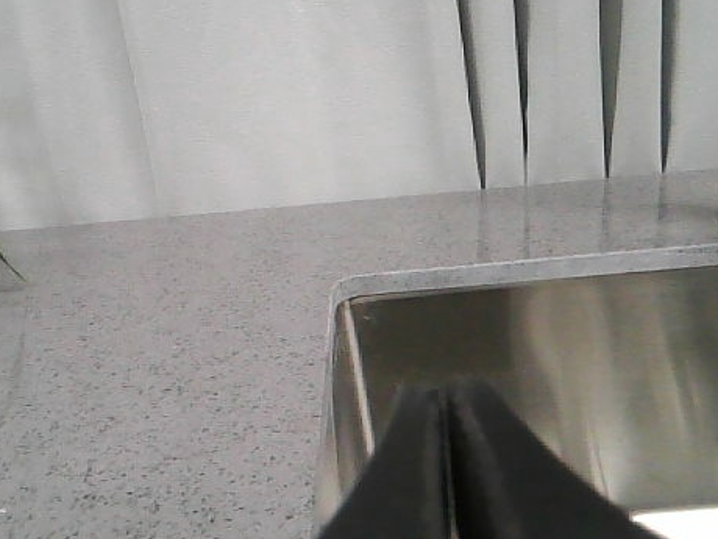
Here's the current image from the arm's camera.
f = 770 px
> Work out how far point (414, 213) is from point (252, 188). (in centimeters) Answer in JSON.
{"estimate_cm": 16}
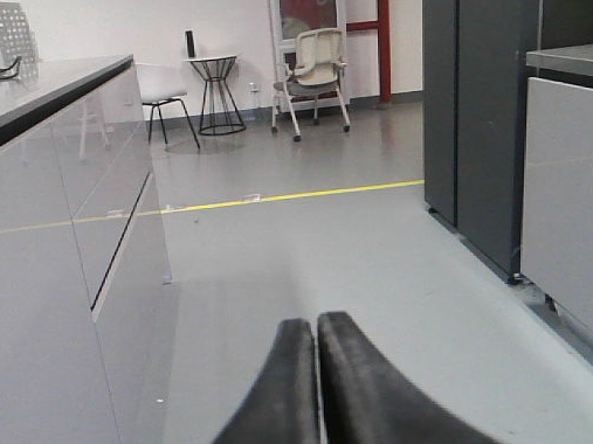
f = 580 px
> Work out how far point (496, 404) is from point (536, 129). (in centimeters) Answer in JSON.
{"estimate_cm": 81}
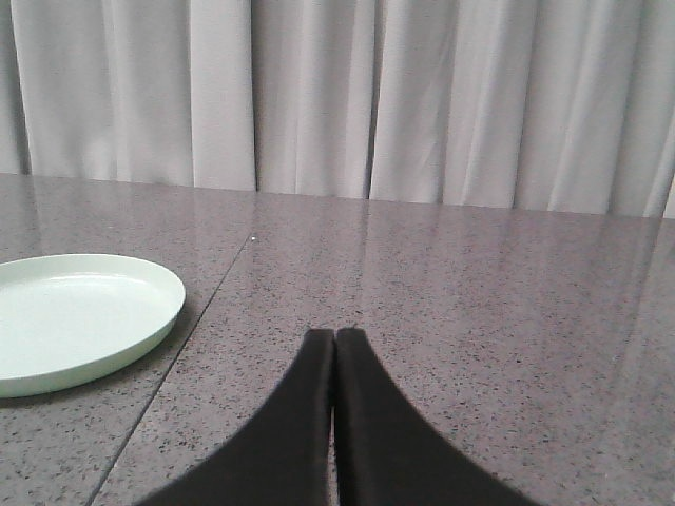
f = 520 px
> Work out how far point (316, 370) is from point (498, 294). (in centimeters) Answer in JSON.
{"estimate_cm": 41}
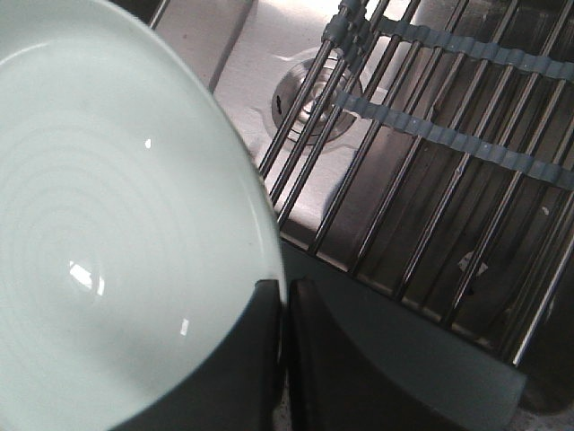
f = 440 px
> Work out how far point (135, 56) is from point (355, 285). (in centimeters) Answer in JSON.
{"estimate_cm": 17}
